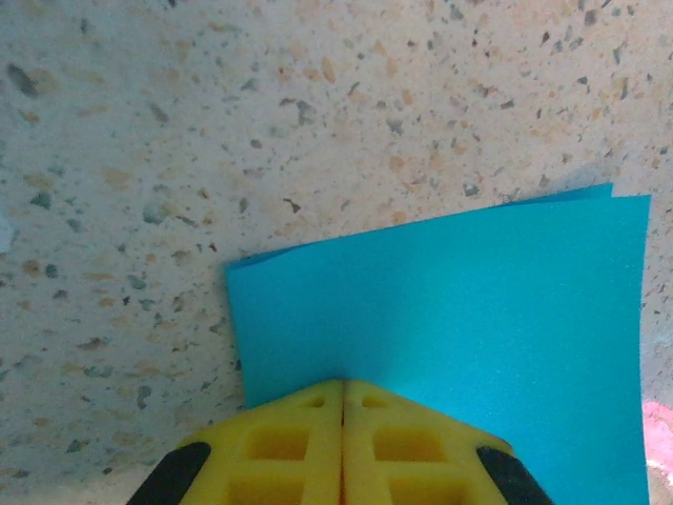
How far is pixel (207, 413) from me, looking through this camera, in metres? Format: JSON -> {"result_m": 0.079}
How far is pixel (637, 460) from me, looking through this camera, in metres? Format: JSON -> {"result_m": 0.137}
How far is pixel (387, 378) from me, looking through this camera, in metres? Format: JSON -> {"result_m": 0.094}
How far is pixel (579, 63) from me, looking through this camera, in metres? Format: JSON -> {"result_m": 0.084}
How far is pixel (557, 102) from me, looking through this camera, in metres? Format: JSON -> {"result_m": 0.085}
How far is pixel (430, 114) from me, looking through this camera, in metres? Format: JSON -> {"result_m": 0.074}
